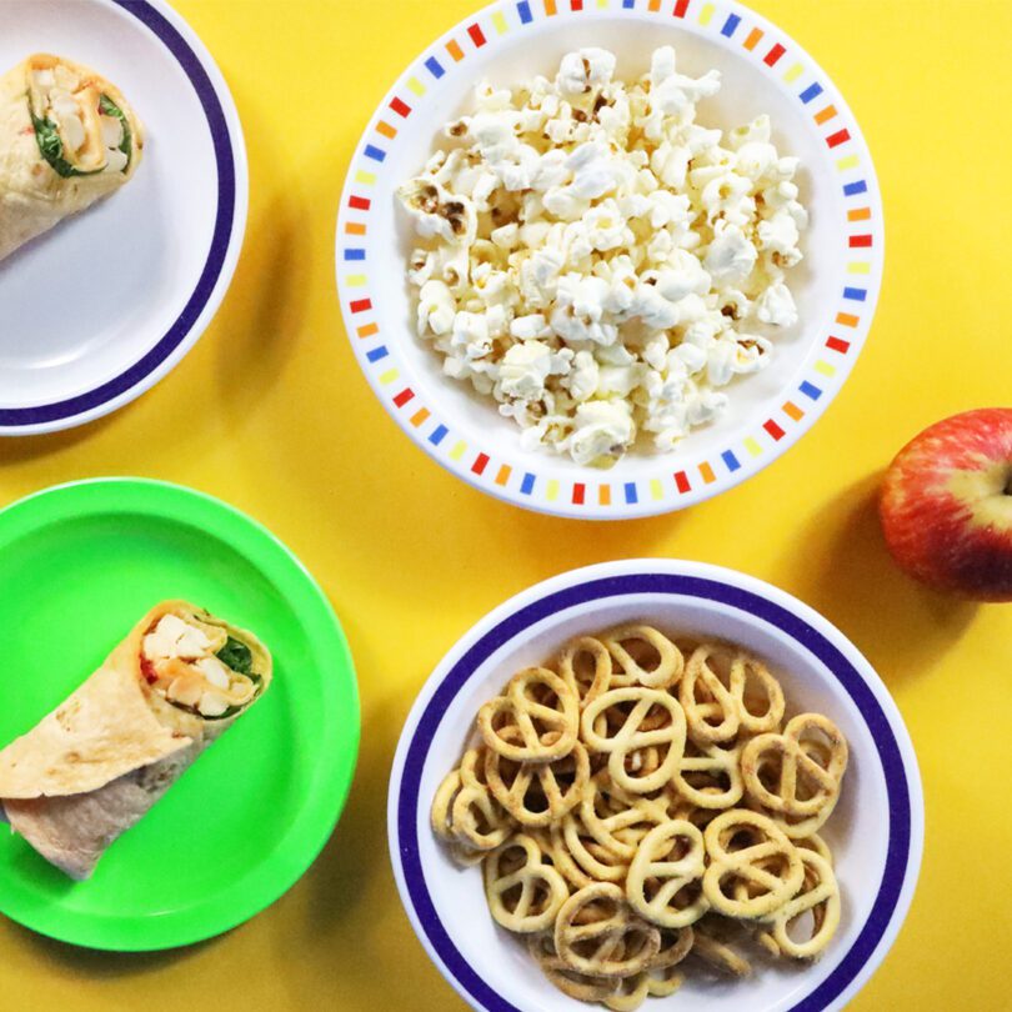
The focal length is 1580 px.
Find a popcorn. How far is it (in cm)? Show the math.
Location: (604, 254)
Edges: (562, 59), (649, 445)
Apparent size = sqrt((649 - 562)**2 + (445 - 59)**2) = 396 px
Real size ~ 13.9 cm
Distance from the camera = focal length * real size / apparent size = 1580 * 13.9 / 396 = 55.5 cm
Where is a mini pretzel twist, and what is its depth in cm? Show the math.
Location: (604, 933)
Edges: (561, 908), (651, 960)
Apparent size = sqrt((651 - 561)**2 + (960 - 908)**2) = 104 px
Real size ~ 3.7 cm
Distance from the camera = focal length * real size / apparent size = 1580 * 3.7 / 104 = 56.2 cm
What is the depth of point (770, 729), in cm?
56.9
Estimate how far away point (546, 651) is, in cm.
57.9
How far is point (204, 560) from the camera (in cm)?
61.9
